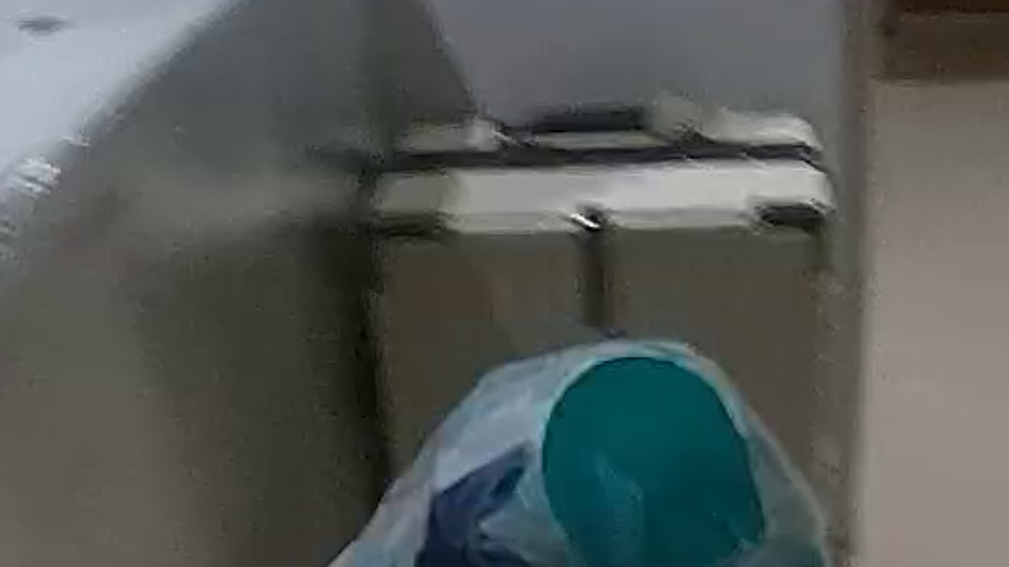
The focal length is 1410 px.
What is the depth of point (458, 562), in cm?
12.5
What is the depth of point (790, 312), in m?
1.027
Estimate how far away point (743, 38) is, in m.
1.183
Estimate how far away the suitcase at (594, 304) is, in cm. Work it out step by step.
True span: about 33.8 cm
Opposite edges: (373, 304), (828, 304)
Apparent span = 828 - 373 = 455 px
Distance = focal length * true span / apparent span = 1410 * 33.8 / 455 = 104.7 cm
